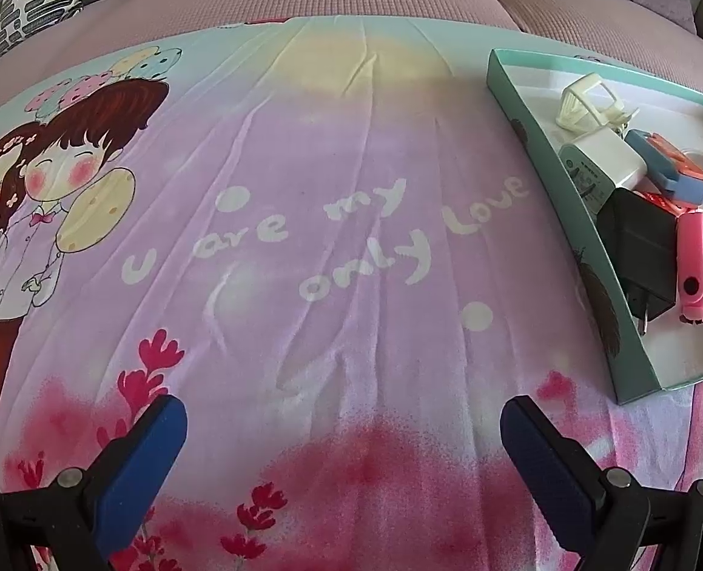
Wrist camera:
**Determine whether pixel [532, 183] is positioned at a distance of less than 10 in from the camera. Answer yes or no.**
Yes

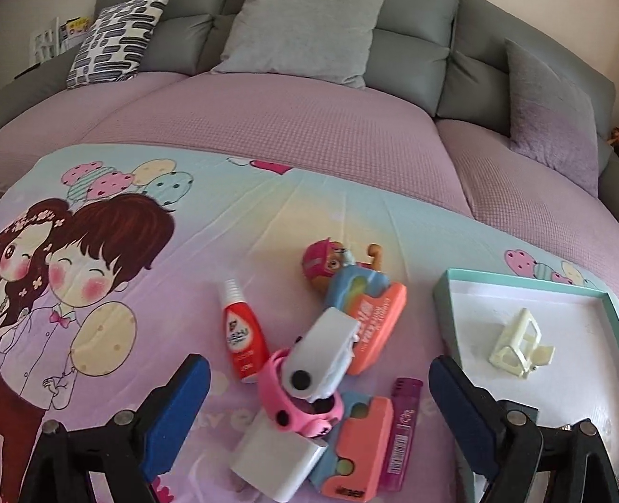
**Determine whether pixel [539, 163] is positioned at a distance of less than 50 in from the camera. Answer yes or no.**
Yes

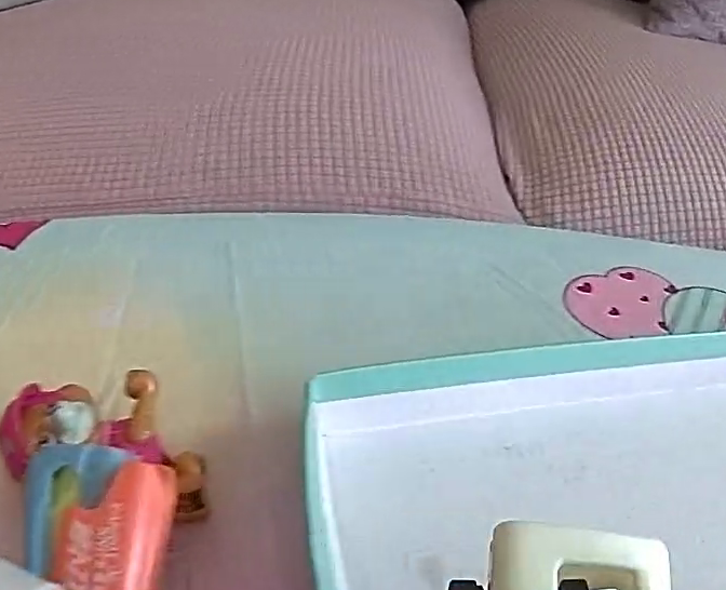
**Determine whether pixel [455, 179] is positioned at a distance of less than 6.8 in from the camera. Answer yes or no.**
No

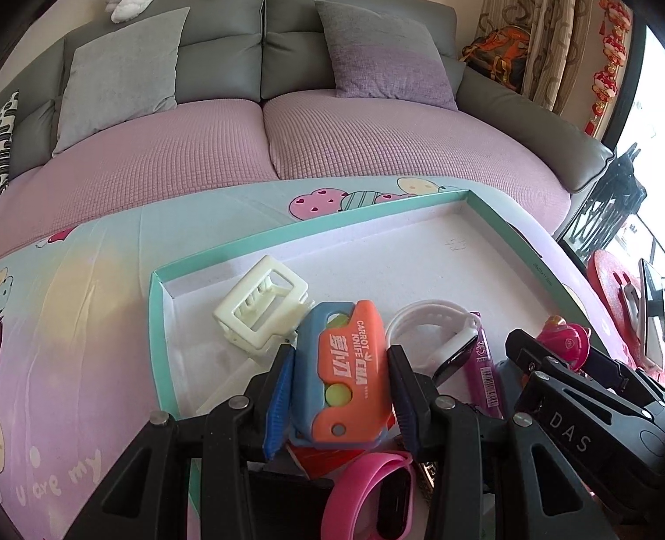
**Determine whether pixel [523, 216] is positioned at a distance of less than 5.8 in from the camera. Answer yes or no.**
No

